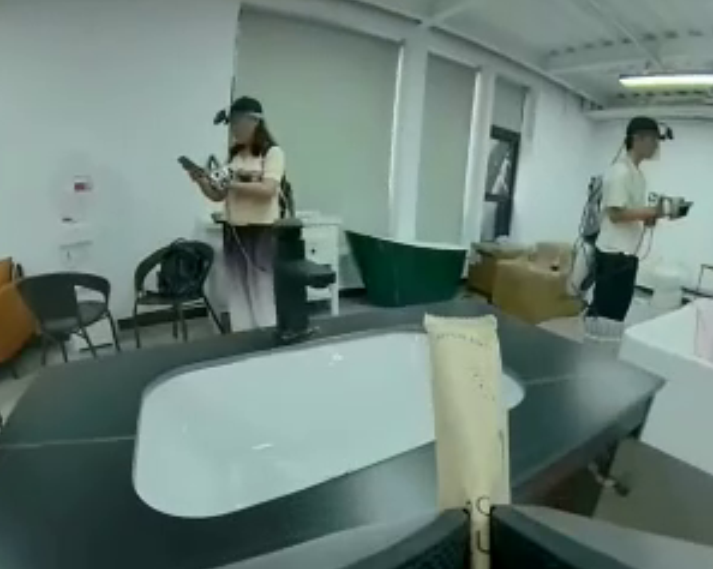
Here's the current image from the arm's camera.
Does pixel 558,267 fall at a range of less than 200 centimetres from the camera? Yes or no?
No.

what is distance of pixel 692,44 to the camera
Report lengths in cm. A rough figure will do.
The camera is 217 centimetres from pixel 692,44.

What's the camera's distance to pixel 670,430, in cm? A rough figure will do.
Depth: 89 centimetres.

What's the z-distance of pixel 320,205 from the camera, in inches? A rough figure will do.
It's about 139 inches away.

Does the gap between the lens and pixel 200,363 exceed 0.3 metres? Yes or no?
Yes.

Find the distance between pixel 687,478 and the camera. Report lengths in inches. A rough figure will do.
It's 12 inches away.

